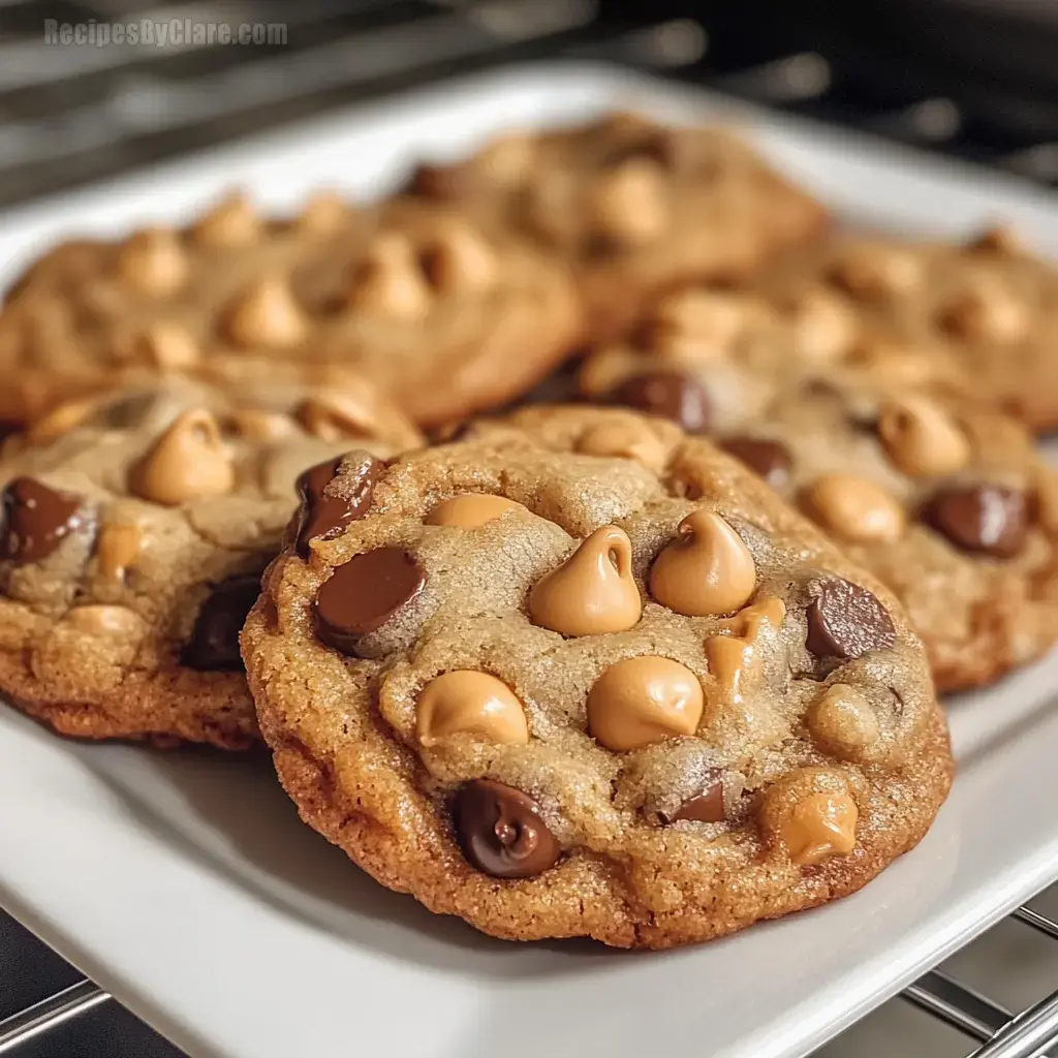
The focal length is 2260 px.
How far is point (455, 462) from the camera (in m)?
0.25
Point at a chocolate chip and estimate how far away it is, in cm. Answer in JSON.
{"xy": [365, 596], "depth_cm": 23.0}
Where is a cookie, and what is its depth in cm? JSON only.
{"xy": [597, 689], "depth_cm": 22.4}
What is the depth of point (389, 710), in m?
0.22
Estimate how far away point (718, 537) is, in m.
0.23
